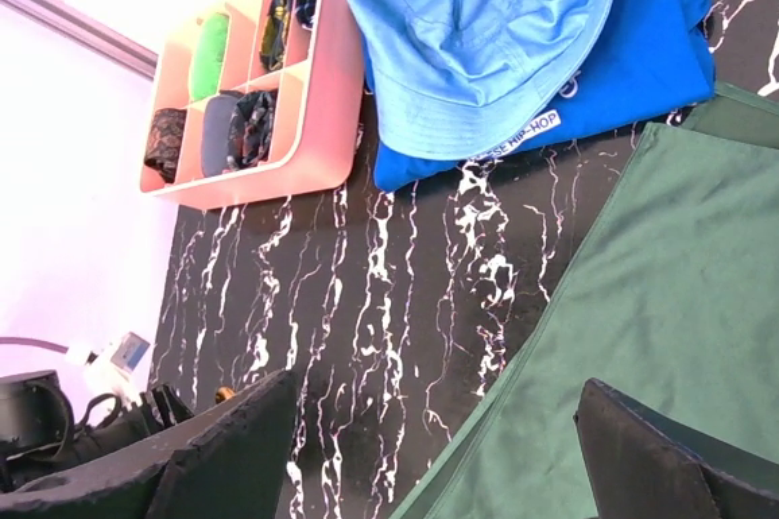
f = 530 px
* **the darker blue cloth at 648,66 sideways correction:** Right 15 cm.
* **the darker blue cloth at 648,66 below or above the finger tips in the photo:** Above.
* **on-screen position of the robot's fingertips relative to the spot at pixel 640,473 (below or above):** Above.
